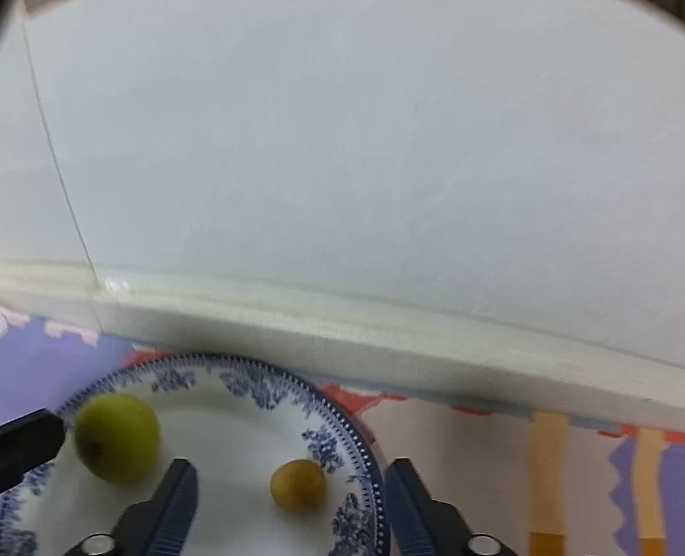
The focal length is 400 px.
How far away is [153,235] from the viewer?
8.96 inches

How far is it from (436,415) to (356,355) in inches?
2.34

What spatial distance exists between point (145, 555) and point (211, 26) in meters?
0.20

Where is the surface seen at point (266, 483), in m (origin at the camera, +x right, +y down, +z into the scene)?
(-0.038, 0.107, 0.188)

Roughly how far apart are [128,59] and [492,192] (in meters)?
0.18

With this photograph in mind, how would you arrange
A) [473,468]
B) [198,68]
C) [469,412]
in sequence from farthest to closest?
[469,412] > [473,468] > [198,68]

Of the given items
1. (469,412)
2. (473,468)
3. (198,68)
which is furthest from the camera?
(469,412)

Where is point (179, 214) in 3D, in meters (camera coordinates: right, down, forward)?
(-0.091, -0.039, 0.215)

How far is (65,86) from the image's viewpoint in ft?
0.56

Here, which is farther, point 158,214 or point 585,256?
point 158,214

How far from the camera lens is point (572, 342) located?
21.0cm

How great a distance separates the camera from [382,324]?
0.751ft

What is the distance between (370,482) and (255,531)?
0.06 metres

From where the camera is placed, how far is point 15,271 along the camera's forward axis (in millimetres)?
268

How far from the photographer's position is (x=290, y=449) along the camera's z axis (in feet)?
0.67

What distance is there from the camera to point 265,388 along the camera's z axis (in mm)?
232

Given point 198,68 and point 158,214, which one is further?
point 158,214

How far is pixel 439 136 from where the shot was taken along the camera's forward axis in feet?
0.55

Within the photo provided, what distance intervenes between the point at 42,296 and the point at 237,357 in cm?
18.0

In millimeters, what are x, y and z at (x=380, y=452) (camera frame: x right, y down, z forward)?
(23, 95, 206)

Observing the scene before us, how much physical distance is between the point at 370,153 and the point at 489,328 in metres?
0.12

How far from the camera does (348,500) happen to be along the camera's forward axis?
176mm
